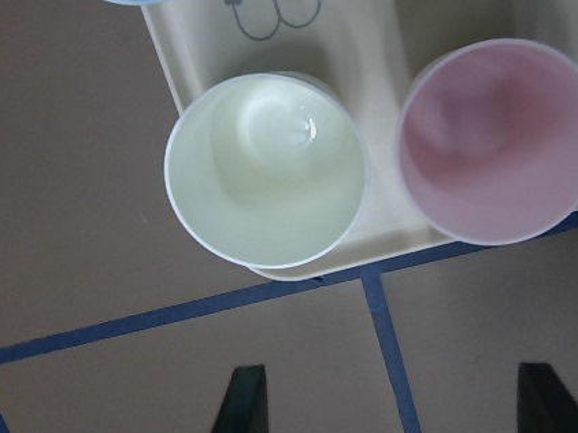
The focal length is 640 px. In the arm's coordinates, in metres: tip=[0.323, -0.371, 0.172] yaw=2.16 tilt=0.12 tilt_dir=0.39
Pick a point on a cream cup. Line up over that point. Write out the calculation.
Cream cup: pixel (265, 169)
Spot straight below the gripper: (376, 201)
Error right in the image ≈ -0.056 m
Error up in the image ≈ 0.019 m
Image right, in the arm's axes = (cos(yaw), sin(yaw)) = (cos(2.16), sin(2.16)) = (-0.556, 0.831)
Image up, in the arm's axes = (-sin(yaw), cos(yaw)) = (-0.831, -0.556)
Move = error right × image right + error up × image up = -0.056 × (-0.556, 0.831) + 0.019 × (-0.831, -0.556) = (0.015, -0.057) m
Goal = tip + move = (0.323, -0.371) + (0.015, -0.057) = (0.338, -0.428) m
Length of the move = √(0.015² + (-0.057)²) = 0.059 m
Lined up to begin with (within 0.02 m)? 0.059 ≥ 0.02, so no
